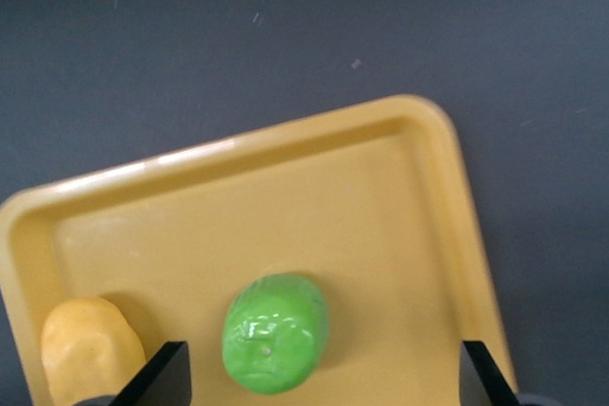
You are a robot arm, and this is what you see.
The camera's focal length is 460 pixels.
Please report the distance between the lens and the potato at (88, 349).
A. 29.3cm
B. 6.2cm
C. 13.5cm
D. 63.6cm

A. 29.3cm

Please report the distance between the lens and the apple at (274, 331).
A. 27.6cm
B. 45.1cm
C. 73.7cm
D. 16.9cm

A. 27.6cm

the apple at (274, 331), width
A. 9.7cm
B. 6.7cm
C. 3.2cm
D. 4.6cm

B. 6.7cm

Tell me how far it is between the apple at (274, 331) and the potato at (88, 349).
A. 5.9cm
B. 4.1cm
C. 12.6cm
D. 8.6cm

C. 12.6cm

